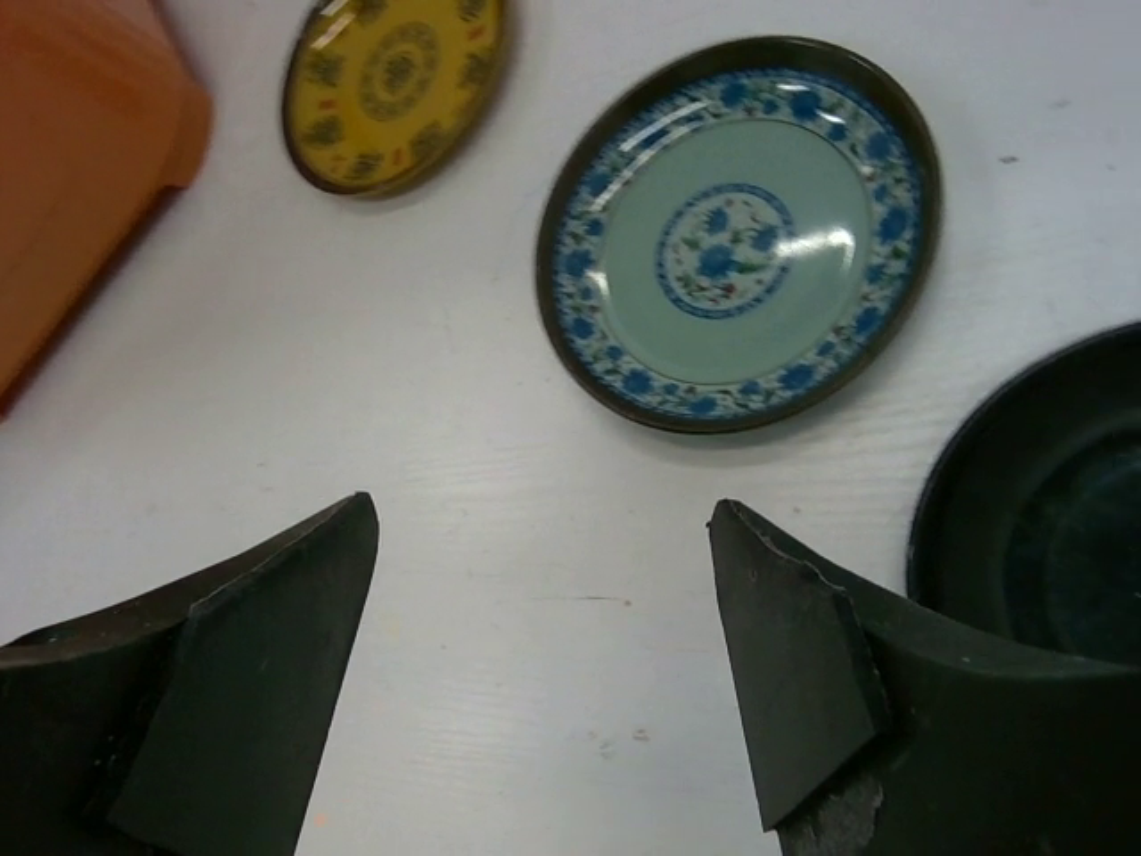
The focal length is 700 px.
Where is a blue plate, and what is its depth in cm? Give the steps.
Position in the image: (738, 232)
Opposite edges: (577, 379), (901, 91)
Span in the image = sqrt((901 - 577)**2 + (379 - 91)**2) = 433 px
True span ~ 14.8 cm
Depth = focal length * true span / span in the image = 700 * 14.8 / 433 = 23.9 cm
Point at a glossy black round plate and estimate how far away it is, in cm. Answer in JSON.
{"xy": [1027, 518], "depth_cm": 20.3}
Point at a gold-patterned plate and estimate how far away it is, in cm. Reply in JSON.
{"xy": [389, 79], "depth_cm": 36.7}
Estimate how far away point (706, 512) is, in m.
0.256
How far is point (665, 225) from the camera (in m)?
0.277
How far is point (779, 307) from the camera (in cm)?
24.9
